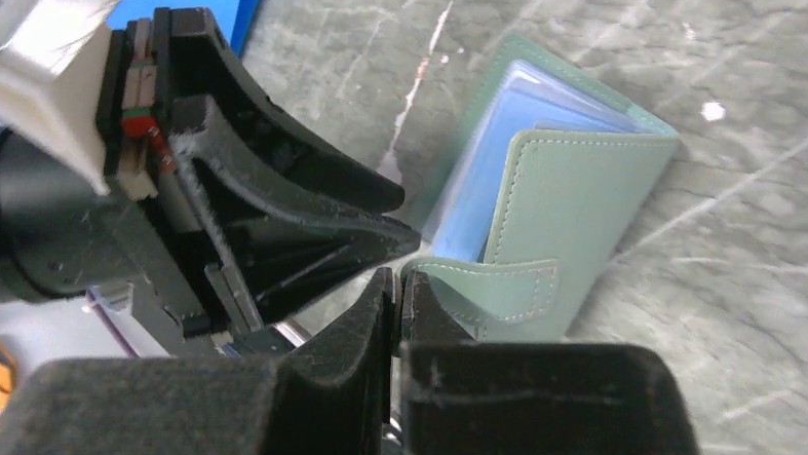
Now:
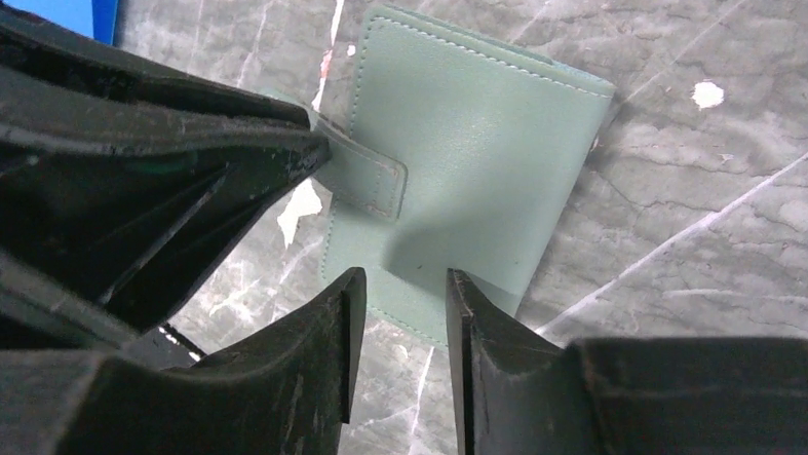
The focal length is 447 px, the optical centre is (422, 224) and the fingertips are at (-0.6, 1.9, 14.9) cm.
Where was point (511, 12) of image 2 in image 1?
[573, 42]
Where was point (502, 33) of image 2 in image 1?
[564, 55]
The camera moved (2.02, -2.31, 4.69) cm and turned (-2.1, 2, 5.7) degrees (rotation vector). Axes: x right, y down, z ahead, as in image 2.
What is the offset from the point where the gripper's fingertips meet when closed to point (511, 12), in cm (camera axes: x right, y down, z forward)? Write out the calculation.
Match in image 1: (573, 42)
Lens distortion: small
With the camera's turn undone = (573, 42) rotated by (2.1, -2, -5.7) degrees = (538, 11)
Shift in x = 538 - 511 = 27 px
Pixels from centre = 538 - 422 = 116 px
Depth = (focal length * move right - pixels from centre * move ahead) / shift = (447 * 2.02 - 116 * 4.69) / 27 = (902.94 - 544.04) / 27 = 358.9 / 27 = 13.3 cm
Right of the camera = (x - centre x) * depth / focal length = (511 - 422) * 13.3 / 447 = 2.6 cm
Down from the camera = (y - centre y) * depth / focal length = (12 - 224) * 13.3 / 447 = -6.3 cm
From the fingertips = (right, down, depth) - fingertips = (2.6, -6.3, 13.3) - (-0.6, 1.9, 14.9) = (3.2, -8.2, -1.6) cm
Between the fingers? no
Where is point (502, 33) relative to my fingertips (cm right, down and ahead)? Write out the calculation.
Match in image 1: (564, 55)
Lens distortion: small
With the camera's turn undone = (564, 55) rotated by (2.1, -2, -5.7) degrees = (531, 25)
Shift in x = 531 - 502 = 29 px
Pixels from centre = 531 - 422 = 109 px
Depth = (focal length * move right - pixels from centre * move ahead) / shift = (447 * 2.02 - 109 * 4.69) / 29 = (902.94 - 511.21) / 29 = 391.73 / 29 = 13.5 cm
Right of the camera = (x - centre x) * depth / focal length = (502 - 422) * 13.5 / 447 = 2.4 cm
Down from the camera = (y - centre y) * depth / focal length = (33 - 224) * 13.5 / 447 = -5.8 cm
From the fingertips = (right, down, depth) - fingertips = (2.4, -5.8, 13.5) - (-0.6, 1.9, 14.9) = (3.0, -7.7, -1.4) cm
Between the fingers? no
